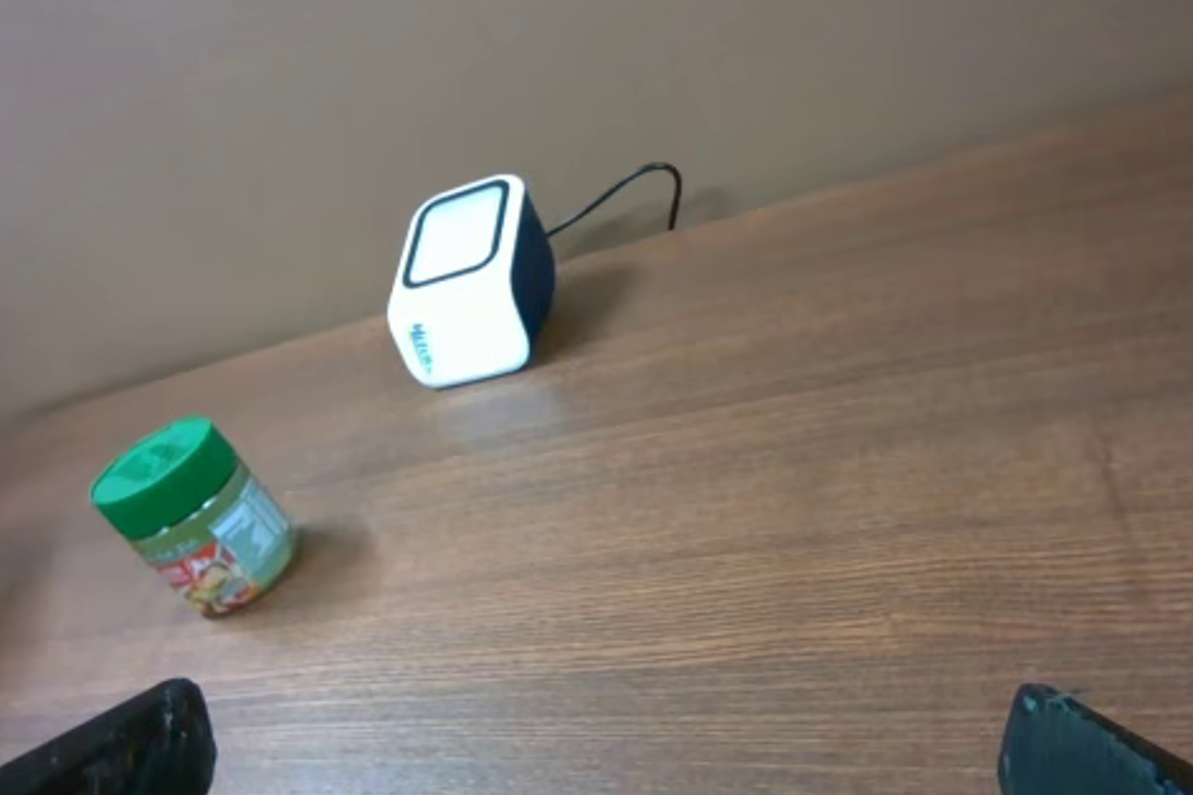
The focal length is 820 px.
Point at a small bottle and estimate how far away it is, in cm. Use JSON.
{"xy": [178, 497], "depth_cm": 38.6}
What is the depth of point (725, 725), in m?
0.264
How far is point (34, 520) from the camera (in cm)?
62.9
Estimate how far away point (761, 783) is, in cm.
24.5
